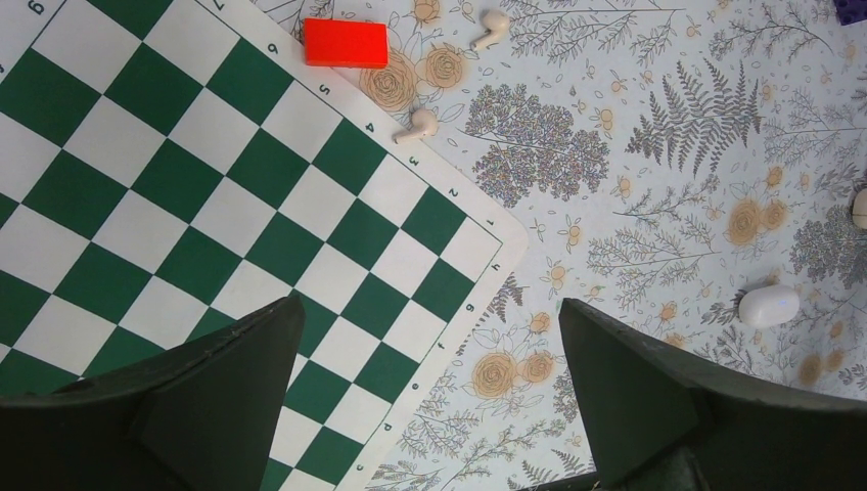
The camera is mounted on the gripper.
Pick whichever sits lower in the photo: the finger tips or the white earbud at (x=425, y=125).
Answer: the finger tips
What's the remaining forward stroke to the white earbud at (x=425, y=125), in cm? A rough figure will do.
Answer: approximately 17 cm
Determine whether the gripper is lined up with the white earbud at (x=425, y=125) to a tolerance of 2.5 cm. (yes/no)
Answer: no
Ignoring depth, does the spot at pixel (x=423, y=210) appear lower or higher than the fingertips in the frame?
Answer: higher
